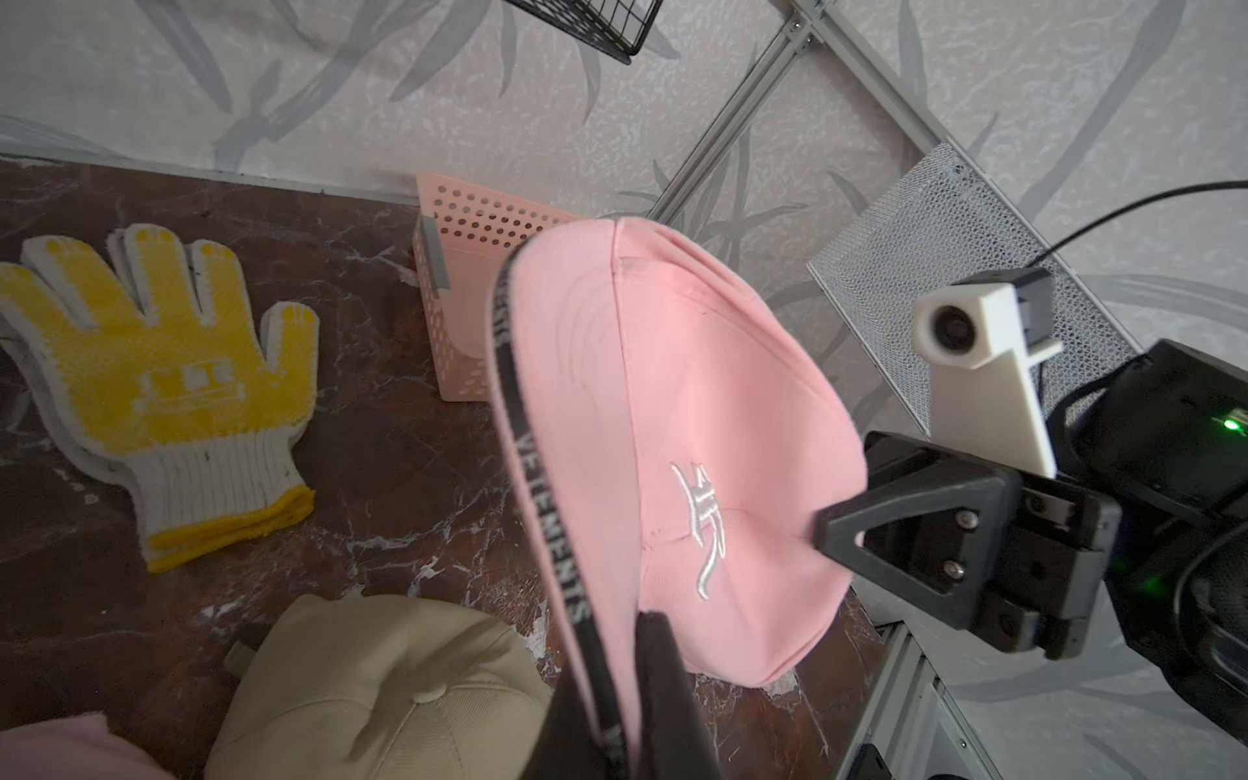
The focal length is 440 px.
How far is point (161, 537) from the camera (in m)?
0.246
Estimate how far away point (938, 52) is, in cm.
53.2
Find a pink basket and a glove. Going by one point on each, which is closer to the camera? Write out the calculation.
Pink basket: at (483, 223), depth ≈ 49.6 cm
Glove: at (175, 413), depth ≈ 28.0 cm
Comparison: 28.0 < 49.6
Closer to the camera: glove
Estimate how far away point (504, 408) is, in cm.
6.2
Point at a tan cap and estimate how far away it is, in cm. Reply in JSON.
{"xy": [387, 686], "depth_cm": 21.8}
